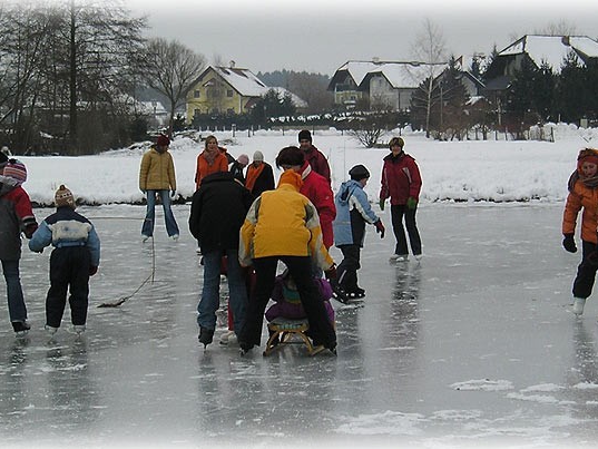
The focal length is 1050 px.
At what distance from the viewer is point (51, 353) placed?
908 centimetres

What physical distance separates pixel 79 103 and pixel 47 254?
37.5 metres

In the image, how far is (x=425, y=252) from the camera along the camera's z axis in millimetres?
15687

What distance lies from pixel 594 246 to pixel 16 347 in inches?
215

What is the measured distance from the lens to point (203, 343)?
916 cm

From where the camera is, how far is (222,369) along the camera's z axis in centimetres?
826

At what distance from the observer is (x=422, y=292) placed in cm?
1197

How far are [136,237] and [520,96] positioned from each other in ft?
168

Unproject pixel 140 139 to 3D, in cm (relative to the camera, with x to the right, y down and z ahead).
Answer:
(-889, -477, 5961)

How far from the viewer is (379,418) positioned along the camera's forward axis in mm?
6643

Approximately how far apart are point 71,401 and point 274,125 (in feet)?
239

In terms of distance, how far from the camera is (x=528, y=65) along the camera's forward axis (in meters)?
67.7

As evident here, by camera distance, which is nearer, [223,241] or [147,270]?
[223,241]

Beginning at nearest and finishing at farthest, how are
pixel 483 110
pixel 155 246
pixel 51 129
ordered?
pixel 155 246
pixel 51 129
pixel 483 110

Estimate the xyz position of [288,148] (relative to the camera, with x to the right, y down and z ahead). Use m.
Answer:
(-0.08, -0.64, 8.88)

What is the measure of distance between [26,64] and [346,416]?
47.1 metres

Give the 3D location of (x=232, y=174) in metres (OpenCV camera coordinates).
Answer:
(-0.58, -0.43, 9.14)

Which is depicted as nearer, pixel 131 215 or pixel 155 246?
pixel 155 246

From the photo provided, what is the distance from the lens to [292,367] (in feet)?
27.2

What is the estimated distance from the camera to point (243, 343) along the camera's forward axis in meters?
8.77

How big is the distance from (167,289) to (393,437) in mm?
6694

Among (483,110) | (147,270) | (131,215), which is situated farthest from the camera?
(483,110)

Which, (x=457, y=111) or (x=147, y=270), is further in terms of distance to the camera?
(x=457, y=111)
